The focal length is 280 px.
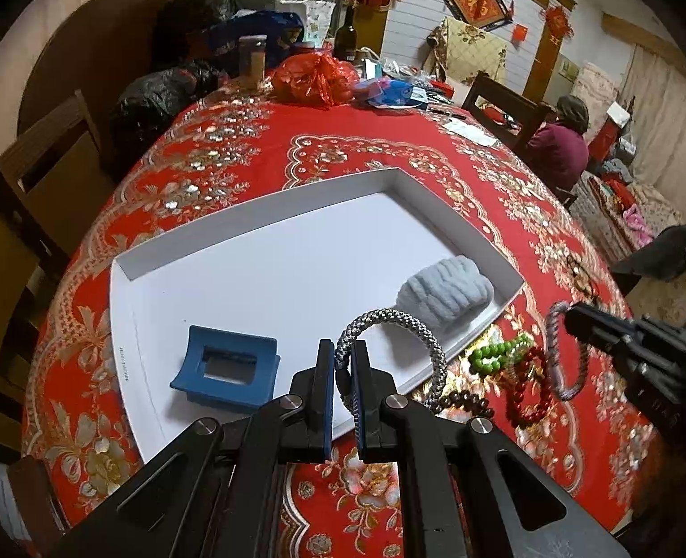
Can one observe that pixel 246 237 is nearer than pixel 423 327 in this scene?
No

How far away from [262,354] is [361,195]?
9.15 inches

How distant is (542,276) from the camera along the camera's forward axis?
294 mm

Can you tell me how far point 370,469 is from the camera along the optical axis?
6.01 inches

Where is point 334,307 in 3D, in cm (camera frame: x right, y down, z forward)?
(-0.7, 2.3, 22.7)

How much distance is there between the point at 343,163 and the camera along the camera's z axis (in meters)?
0.383

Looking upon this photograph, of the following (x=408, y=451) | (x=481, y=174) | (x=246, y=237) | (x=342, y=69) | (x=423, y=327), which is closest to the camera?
(x=408, y=451)

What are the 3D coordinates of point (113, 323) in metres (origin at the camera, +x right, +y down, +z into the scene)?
(-0.174, 0.033, 0.154)

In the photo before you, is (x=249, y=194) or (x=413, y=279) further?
(x=249, y=194)

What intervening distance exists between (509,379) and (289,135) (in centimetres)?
47.6

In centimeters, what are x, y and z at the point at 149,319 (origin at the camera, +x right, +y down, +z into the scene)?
(-16.9, 3.4, 19.6)

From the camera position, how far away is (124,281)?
7.91 inches

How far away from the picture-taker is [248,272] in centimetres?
23.9

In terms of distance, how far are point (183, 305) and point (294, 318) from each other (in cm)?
9.9

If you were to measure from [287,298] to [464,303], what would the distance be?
14.0 centimetres

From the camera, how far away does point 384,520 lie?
0.130 meters

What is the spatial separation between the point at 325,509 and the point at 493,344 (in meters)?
0.191

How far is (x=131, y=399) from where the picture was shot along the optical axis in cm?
13.2

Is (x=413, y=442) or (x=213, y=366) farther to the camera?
(x=213, y=366)

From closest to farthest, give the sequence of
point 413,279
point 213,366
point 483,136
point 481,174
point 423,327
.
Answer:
point 423,327 < point 213,366 < point 413,279 < point 481,174 < point 483,136

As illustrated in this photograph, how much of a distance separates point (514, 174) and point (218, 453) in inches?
25.46

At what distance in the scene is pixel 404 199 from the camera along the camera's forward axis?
338 millimetres

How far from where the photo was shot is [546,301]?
267 mm
